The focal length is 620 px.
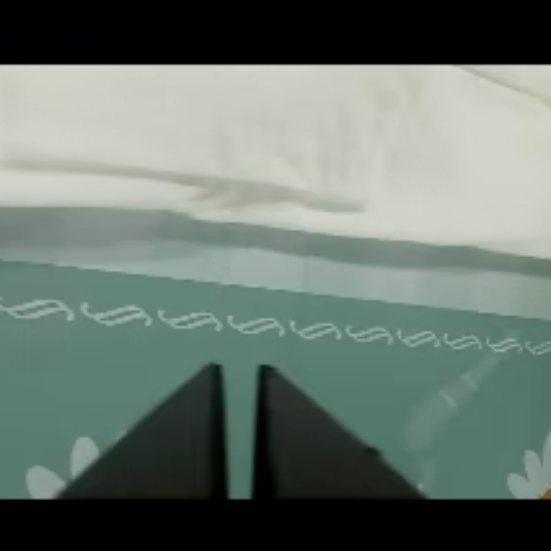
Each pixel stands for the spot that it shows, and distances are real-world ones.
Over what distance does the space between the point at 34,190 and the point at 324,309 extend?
0.496ft

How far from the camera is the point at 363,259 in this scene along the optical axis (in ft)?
1.077

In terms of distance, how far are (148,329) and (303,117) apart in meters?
0.125

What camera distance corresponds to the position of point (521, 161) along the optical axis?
1.218ft

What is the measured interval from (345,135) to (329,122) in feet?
0.036

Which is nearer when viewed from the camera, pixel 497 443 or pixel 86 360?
pixel 86 360

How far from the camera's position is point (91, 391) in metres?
0.267

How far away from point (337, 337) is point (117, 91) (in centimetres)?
16.2

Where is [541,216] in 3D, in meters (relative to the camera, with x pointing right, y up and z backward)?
(0.162, 0.036, -0.385)

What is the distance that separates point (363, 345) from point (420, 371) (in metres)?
0.045

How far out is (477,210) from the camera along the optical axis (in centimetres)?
36.0

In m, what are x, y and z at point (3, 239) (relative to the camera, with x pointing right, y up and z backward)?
(-0.108, 0.014, -0.244)

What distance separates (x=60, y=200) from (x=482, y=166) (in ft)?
0.762

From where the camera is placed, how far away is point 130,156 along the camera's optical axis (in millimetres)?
264

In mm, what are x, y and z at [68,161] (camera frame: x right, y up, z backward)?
(-84, 47, -252)

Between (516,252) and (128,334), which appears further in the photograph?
(516,252)

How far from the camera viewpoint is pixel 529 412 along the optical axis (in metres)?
0.405

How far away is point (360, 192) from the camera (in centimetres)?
32.2

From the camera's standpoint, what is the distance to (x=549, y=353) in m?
0.407

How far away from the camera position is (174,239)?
0.278 meters
